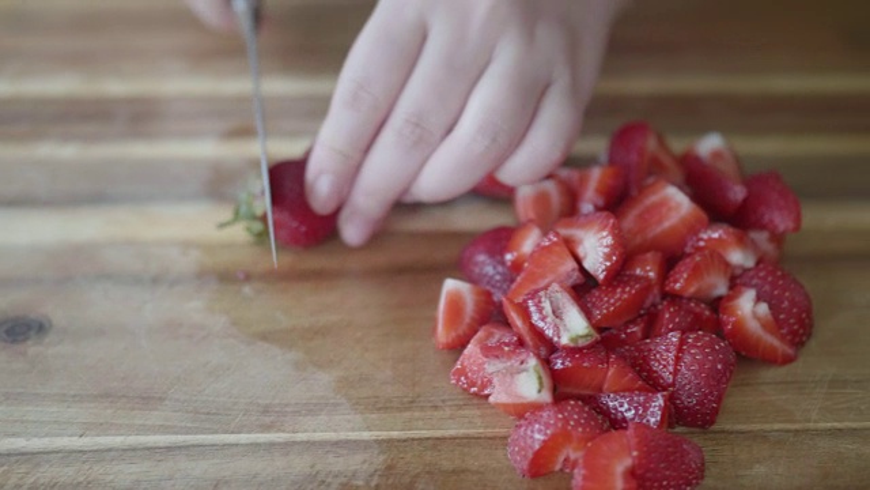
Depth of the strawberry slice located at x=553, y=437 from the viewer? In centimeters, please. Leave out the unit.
42.9

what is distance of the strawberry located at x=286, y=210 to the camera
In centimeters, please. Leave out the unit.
50.3

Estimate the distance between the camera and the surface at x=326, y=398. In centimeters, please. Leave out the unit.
46.0

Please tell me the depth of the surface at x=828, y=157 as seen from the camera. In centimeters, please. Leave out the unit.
55.8

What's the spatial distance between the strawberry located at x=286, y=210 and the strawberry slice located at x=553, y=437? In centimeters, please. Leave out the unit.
12.6

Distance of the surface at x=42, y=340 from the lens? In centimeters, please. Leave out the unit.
47.7

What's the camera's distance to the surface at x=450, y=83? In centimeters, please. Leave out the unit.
48.3

